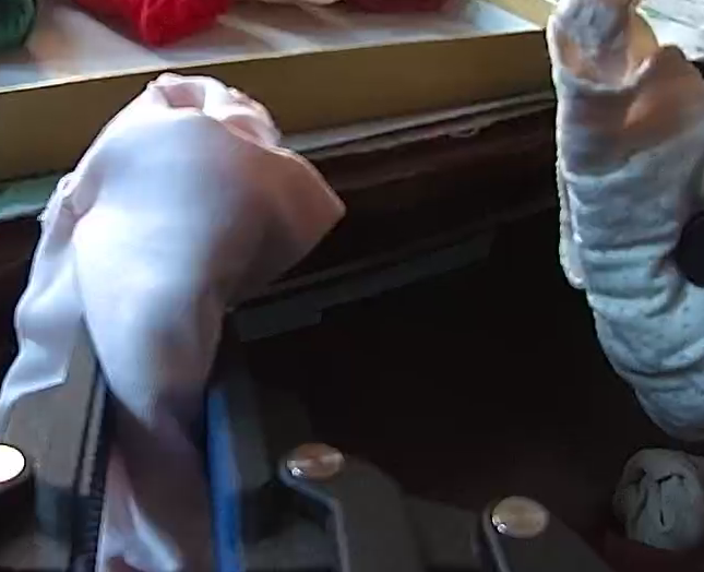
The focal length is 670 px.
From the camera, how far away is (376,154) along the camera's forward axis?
22.5 cm

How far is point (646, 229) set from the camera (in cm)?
16.1

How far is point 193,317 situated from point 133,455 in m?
0.024

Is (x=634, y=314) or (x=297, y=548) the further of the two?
(x=634, y=314)

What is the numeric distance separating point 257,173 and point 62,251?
1.46 inches

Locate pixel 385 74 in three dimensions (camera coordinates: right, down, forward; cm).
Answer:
(1.4, -7.2, 22.5)

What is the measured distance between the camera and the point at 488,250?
42.7 centimetres

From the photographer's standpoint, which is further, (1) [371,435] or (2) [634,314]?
(1) [371,435]

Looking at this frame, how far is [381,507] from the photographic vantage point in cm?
8.0

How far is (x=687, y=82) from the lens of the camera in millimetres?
149

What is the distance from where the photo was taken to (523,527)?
0.079 meters

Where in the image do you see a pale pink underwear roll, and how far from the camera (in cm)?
(164, 250), 9.7 cm

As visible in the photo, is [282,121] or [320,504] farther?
[282,121]

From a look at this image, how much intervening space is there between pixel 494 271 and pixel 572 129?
0.289 m

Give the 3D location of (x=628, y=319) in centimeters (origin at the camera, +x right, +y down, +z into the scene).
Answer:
(7.8, 1.2, 17.5)

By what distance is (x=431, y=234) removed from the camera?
0.859 feet

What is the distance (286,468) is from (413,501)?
1.7 cm

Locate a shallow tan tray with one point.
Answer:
[85,122]

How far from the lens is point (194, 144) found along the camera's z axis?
0.100 meters
